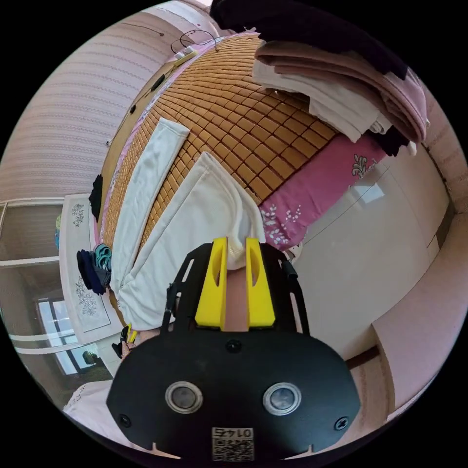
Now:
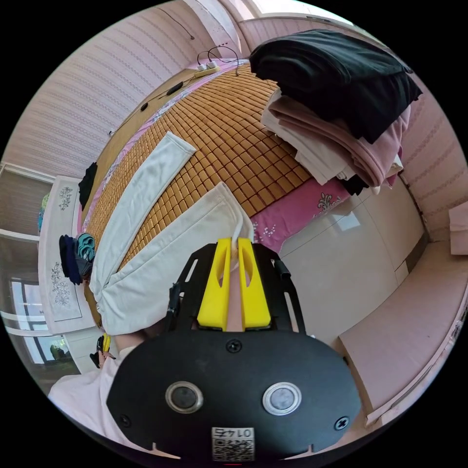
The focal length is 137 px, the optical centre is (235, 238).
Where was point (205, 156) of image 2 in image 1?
[198, 136]
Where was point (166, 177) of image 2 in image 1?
[162, 168]
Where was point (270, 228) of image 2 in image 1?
[294, 210]
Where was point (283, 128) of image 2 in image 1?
[283, 77]
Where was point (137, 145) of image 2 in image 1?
[131, 146]
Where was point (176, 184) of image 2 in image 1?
[172, 175]
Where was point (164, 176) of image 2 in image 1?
[160, 168]
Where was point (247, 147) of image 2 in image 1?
[244, 113]
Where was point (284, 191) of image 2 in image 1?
[305, 157]
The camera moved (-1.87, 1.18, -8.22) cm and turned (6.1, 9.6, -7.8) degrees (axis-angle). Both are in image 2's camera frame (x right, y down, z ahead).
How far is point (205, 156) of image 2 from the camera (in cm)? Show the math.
Same point in image 1: (198, 136)
Lens distortion: too large to triangulate
Estimated depth ≈ 38.4 cm
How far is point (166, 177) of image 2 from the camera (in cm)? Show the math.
Same point in image 1: (162, 168)
Lens distortion: too large to triangulate
Estimated depth ≈ 42.6 cm
